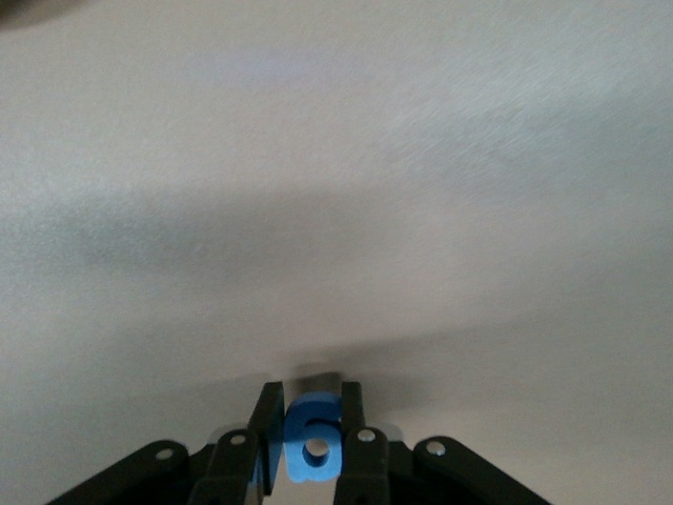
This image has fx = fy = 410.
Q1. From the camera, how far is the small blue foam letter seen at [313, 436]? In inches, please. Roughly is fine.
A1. 6 inches

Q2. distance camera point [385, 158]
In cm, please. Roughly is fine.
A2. 15 centimeters

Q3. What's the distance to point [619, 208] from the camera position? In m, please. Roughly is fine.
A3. 0.16 meters

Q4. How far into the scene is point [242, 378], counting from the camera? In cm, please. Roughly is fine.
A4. 17 centimeters

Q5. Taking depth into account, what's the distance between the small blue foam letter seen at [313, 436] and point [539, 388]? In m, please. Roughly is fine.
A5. 0.10 meters

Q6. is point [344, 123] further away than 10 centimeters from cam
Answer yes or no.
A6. Yes

